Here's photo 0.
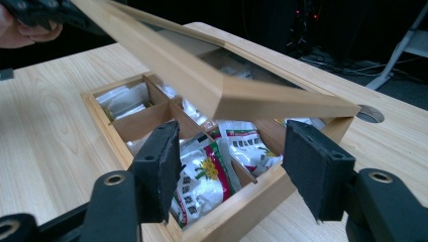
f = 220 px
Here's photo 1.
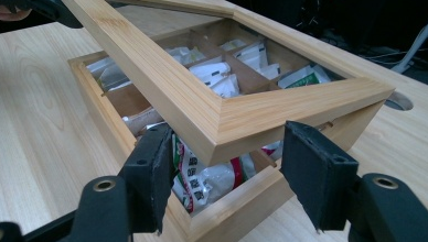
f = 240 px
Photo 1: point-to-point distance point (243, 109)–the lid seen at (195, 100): 20 millimeters.
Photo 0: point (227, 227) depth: 166 millimeters.
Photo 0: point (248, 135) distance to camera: 240 millimeters.
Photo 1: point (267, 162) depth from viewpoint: 170 millimeters.
